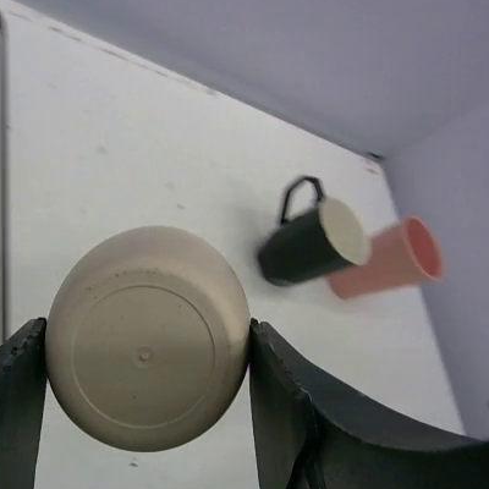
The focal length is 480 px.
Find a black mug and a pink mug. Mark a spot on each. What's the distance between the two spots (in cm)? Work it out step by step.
Black mug: at (323, 241), depth ≈ 50.8 cm
Pink mug: at (405, 259), depth ≈ 58.1 cm
Offset across the image ≈ 12.5 cm
Depth offset = 58.1 - 50.8 = 7.3 cm
Total distance = √(offset across the image² + depth offset²) = √(12.5² + 7.3²) = 14.5 cm
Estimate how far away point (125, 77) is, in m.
0.560
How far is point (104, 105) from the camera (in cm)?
52.2
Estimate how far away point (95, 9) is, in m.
0.561
